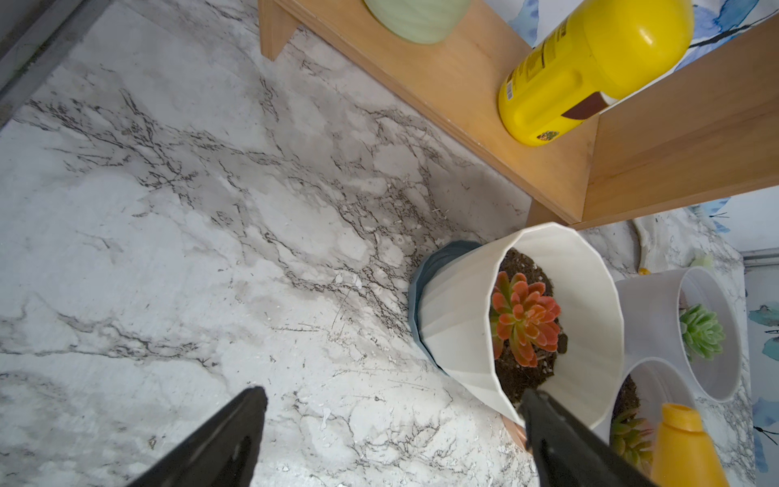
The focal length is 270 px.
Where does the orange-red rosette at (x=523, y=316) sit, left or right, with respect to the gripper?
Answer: Right.
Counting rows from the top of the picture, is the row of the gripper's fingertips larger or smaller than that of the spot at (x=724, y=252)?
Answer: Larger.
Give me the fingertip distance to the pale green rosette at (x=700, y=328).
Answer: Around 38.4 centimeters.
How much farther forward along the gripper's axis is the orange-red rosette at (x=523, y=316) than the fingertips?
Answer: Around 9.6 centimeters.
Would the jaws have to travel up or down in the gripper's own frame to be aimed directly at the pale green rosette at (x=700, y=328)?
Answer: Down.
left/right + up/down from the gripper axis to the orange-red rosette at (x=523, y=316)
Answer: Right by 9.6 centimeters / down by 4.4 centimeters.
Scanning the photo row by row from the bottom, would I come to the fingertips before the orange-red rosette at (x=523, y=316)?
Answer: Yes.
